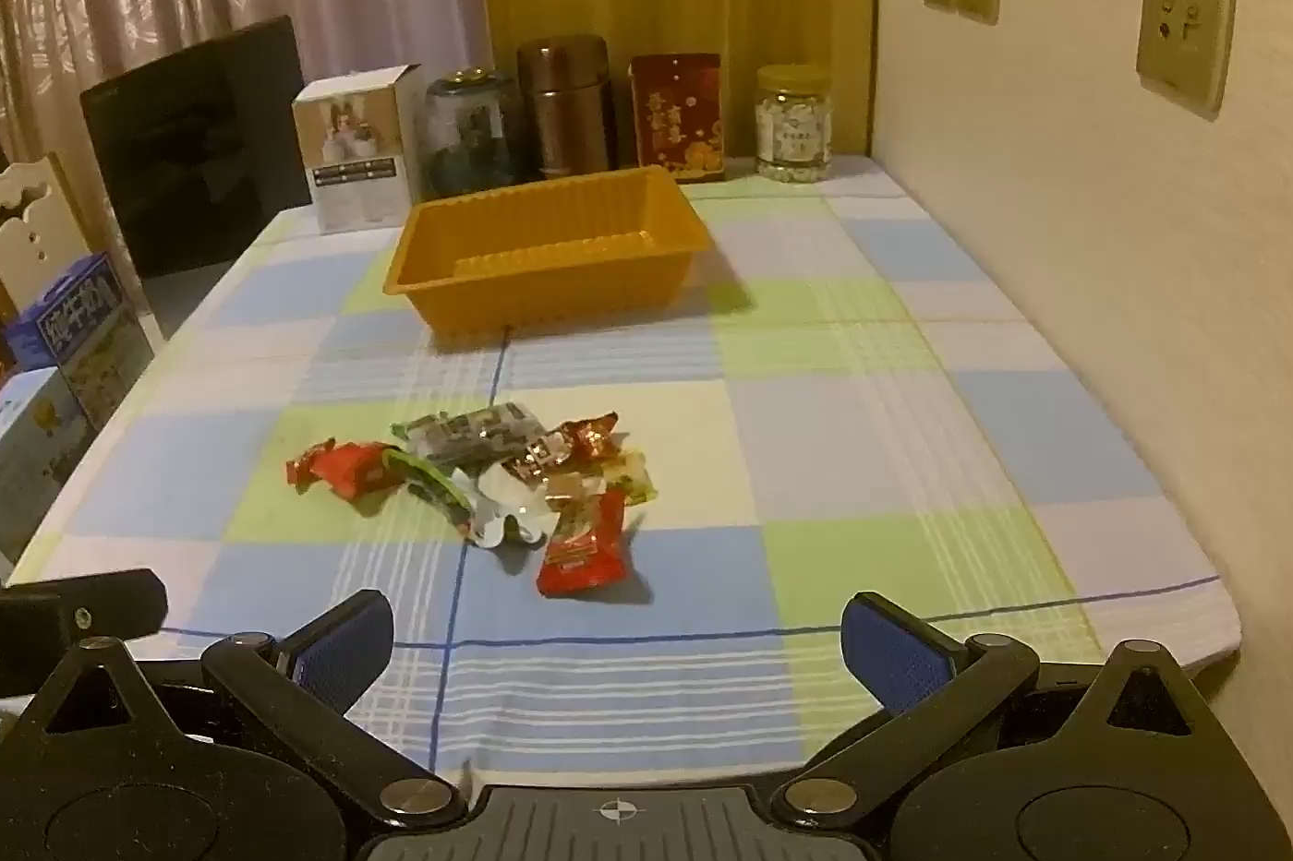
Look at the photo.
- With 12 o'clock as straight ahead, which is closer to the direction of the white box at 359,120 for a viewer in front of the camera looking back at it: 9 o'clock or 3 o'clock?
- 3 o'clock
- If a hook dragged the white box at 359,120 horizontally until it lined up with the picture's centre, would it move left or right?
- Right
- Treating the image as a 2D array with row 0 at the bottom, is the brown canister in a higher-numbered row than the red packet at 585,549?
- Yes
